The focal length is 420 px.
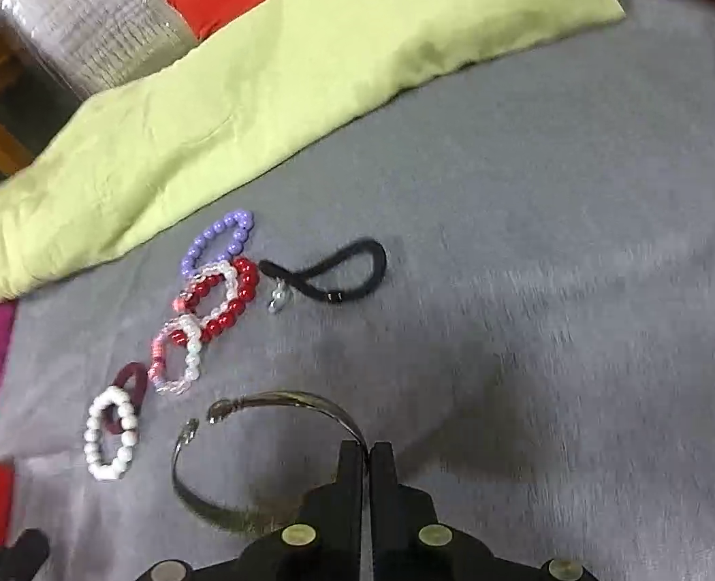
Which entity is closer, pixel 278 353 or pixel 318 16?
pixel 278 353

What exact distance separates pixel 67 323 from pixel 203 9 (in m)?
0.65

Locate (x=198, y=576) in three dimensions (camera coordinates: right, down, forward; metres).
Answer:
(-0.032, 0.055, 0.063)

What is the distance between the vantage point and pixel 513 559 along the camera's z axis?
10.1cm

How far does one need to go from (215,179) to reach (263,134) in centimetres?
5.7

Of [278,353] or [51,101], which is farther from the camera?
[51,101]

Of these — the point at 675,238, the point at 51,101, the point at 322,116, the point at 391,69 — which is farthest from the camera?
the point at 51,101

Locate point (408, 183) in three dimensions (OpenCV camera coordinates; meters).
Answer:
(0.028, -0.060, 0.227)

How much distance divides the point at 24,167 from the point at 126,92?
0.42m

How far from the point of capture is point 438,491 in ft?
0.41

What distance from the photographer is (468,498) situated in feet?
0.39

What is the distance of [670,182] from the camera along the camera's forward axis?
151 mm

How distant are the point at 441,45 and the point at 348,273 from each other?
0.625 feet

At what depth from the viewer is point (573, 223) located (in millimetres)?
164

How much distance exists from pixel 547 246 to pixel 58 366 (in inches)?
16.69

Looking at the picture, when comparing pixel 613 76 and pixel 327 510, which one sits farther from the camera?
pixel 613 76

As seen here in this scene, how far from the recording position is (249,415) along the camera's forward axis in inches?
7.18

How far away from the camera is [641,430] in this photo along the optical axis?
10.6cm

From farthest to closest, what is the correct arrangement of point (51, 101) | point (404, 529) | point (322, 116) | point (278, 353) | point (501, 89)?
point (51, 101)
point (322, 116)
point (501, 89)
point (278, 353)
point (404, 529)

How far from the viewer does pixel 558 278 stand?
0.15 m

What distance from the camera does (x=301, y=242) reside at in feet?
0.78

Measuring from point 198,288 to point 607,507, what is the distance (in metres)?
0.24

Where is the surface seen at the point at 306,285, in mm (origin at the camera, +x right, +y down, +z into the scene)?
(-25, -3, 201)
